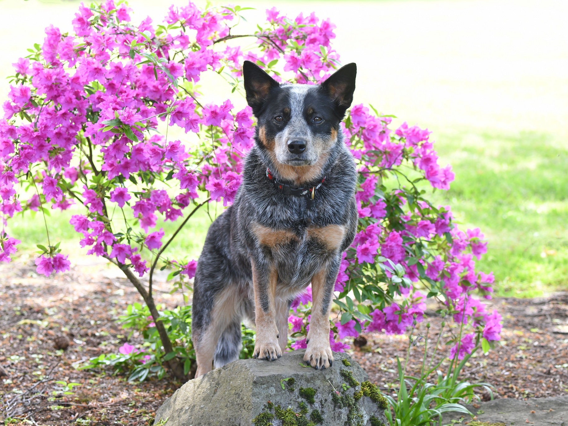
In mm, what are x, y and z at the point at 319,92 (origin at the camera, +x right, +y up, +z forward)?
(200, 688, 3617)

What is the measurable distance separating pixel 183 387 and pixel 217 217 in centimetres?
132

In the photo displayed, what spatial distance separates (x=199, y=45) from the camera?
13.5ft

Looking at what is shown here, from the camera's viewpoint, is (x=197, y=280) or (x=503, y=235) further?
(x=503, y=235)

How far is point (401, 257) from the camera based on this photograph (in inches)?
166

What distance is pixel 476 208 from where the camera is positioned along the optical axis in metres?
8.89

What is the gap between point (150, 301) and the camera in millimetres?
4575

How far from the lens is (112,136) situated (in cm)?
378

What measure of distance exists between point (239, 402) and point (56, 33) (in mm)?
2514

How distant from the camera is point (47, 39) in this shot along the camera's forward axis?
3928 mm

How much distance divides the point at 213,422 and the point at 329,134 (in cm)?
168

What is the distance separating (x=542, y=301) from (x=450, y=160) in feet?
16.3

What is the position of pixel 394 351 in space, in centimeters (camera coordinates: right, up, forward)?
(97, -121, 557)

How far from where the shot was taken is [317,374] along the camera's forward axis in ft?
10.8

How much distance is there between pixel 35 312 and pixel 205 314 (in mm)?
2646

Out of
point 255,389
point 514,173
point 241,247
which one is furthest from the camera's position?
point 514,173

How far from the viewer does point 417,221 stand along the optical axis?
14.7 ft

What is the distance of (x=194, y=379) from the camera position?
142 inches

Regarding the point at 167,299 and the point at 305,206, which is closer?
the point at 305,206

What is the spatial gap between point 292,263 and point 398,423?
1.19m

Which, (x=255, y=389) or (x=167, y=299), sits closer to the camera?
(x=255, y=389)

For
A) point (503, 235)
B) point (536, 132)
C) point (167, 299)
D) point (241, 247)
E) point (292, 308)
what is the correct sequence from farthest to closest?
point (536, 132)
point (503, 235)
point (167, 299)
point (292, 308)
point (241, 247)

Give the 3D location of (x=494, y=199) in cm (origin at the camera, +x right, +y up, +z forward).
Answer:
(305, 19, 922)
